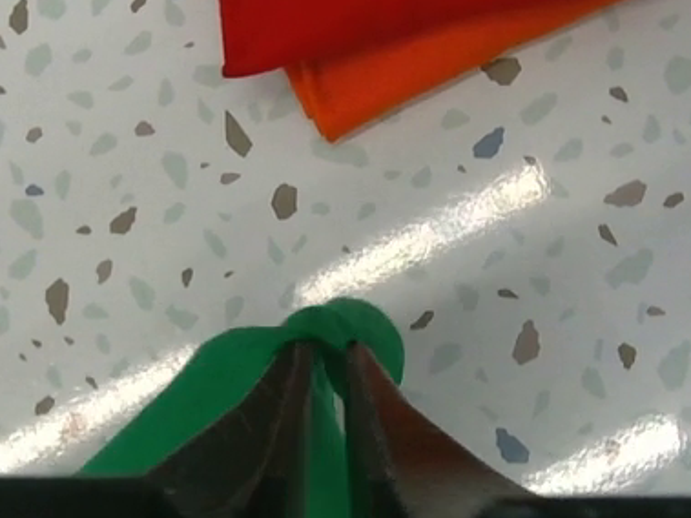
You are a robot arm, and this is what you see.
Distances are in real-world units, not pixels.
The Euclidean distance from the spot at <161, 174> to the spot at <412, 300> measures 0.152 m.
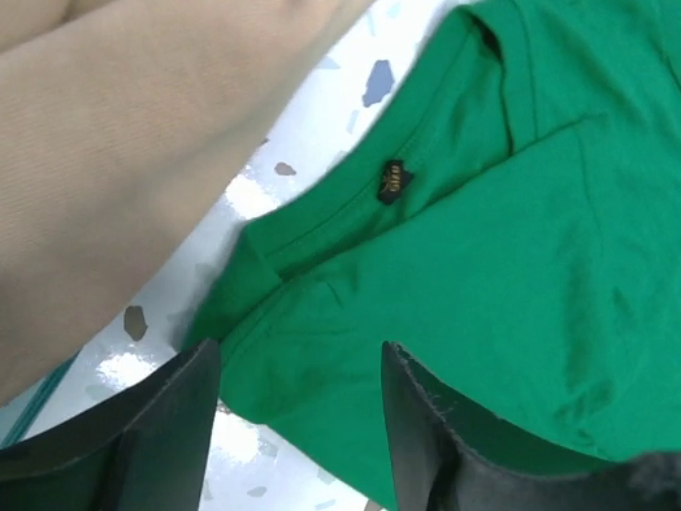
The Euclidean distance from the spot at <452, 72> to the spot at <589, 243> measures 0.131 m.
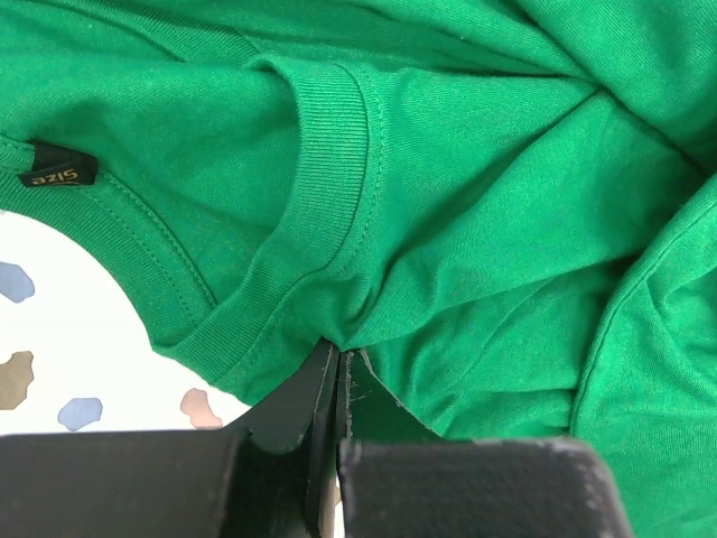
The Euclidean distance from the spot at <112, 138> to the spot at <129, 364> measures 0.078 m.
